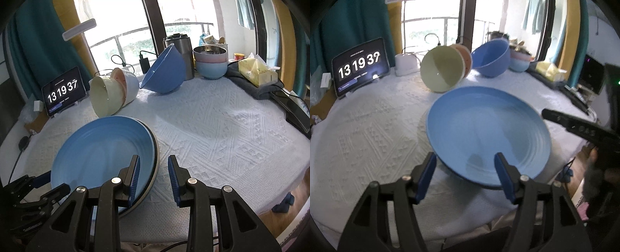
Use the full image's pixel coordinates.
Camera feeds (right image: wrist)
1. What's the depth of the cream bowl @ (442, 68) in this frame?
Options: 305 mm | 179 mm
305 mm
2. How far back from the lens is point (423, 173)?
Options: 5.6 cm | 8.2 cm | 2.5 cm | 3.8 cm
8.2 cm
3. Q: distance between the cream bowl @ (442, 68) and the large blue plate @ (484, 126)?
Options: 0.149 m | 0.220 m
0.220 m
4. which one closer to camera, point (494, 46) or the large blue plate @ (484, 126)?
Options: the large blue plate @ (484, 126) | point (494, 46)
the large blue plate @ (484, 126)
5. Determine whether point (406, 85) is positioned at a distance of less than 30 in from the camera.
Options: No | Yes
Yes
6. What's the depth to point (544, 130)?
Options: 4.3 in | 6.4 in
6.4 in
